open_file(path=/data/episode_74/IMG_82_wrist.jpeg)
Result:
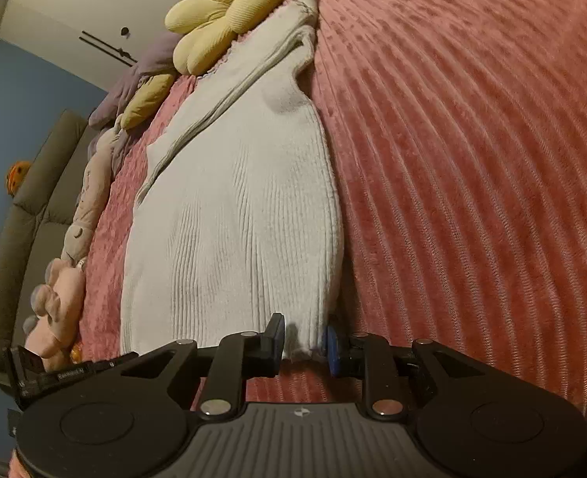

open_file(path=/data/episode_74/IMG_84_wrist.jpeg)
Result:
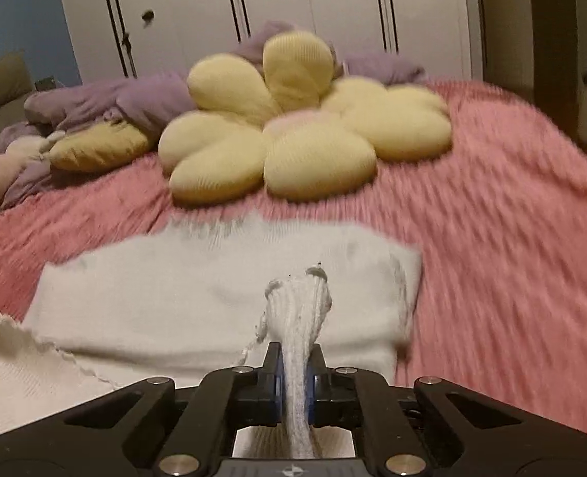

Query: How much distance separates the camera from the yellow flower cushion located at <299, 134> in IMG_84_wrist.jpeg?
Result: 545mm.
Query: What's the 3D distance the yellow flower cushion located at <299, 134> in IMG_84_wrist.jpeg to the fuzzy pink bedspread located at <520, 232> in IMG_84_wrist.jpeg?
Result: 332mm.
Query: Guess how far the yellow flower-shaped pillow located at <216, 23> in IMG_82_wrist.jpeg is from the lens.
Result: 564mm.
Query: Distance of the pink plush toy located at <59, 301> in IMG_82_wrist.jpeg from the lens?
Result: 642mm.
